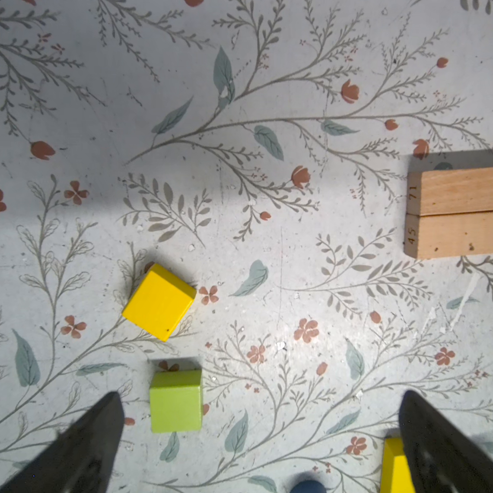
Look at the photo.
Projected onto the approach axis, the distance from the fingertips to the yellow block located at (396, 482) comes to 51 millimetres.
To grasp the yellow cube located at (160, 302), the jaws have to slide left.
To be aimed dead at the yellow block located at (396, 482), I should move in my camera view down.
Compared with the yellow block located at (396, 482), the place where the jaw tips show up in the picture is higher.
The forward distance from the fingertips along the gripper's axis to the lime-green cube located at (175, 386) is 61 millimetres.
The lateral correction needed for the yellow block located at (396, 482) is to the right.
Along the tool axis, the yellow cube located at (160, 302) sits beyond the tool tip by 73 millimetres.
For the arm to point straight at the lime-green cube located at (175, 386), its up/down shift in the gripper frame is 65 millimetres down.
